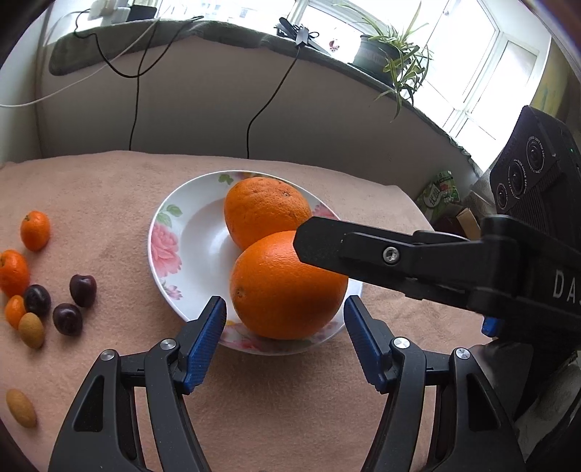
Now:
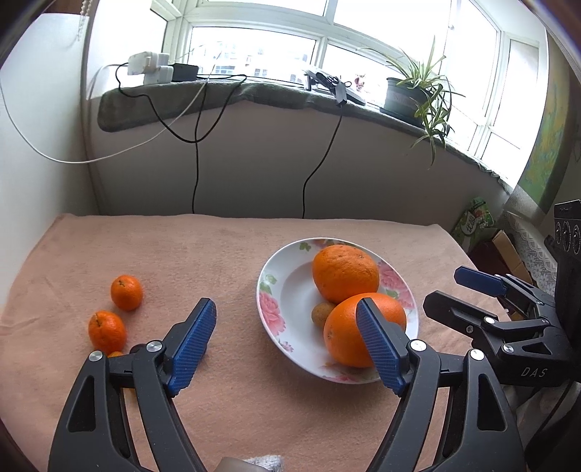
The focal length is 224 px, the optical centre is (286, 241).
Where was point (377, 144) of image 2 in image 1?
[336, 93]
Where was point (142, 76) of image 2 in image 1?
[100, 20]
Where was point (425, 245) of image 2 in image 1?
[380, 202]
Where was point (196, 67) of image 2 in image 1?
[154, 9]
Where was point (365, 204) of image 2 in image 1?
[318, 156]
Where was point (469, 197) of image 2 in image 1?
[435, 169]
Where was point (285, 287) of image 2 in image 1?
[192, 222]
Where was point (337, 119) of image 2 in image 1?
[292, 60]
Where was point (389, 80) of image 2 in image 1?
[362, 37]
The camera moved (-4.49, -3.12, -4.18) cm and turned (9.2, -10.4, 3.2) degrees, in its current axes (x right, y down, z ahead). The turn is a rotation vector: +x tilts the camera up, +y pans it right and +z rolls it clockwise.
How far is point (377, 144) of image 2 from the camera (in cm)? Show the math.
Same point in image 1: (336, 93)
Lens distortion: too large to triangulate
Estimated depth ≈ 44.1 cm
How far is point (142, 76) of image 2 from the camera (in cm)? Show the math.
Same point in image 1: (100, 20)
Lens distortion: too large to triangulate
Estimated depth ≈ 29.6 cm
